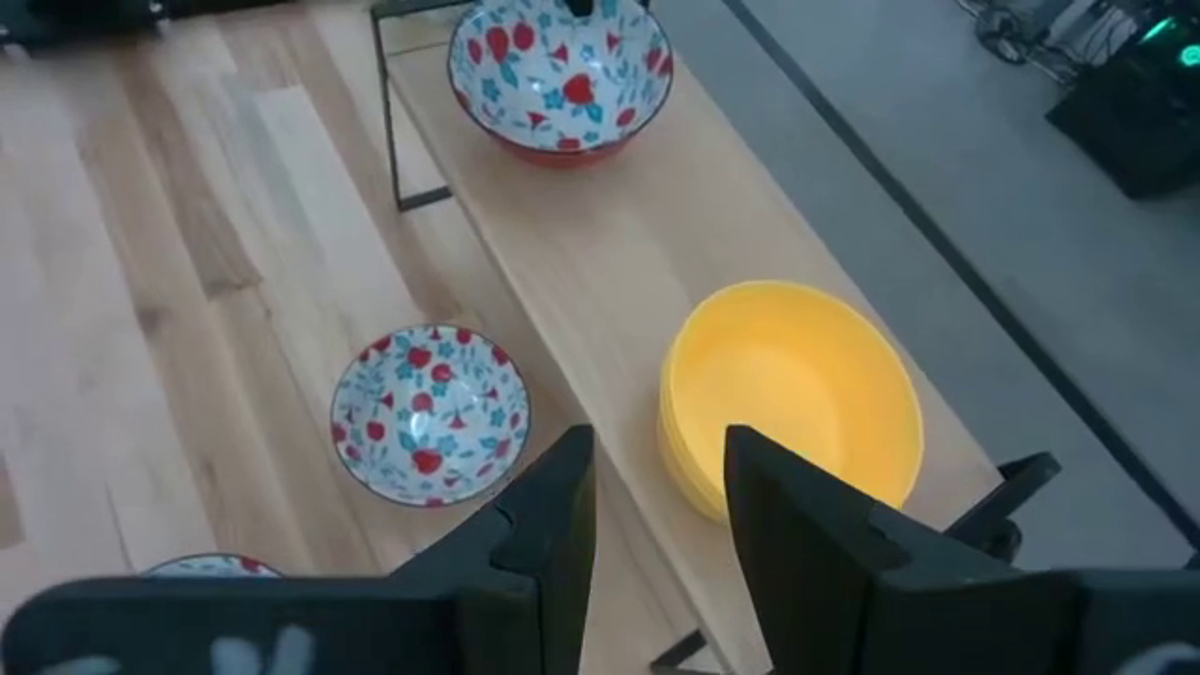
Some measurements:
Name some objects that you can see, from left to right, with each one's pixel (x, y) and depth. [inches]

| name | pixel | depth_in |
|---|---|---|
| floral patterned bowl | [430, 415] | 16.8 |
| floral patterned bowl | [554, 87] | 14.5 |
| wooden shelf | [606, 261] | 13.7 |
| yellow bowl | [799, 366] | 12.5 |
| black electronic device | [1137, 115] | 81.0 |

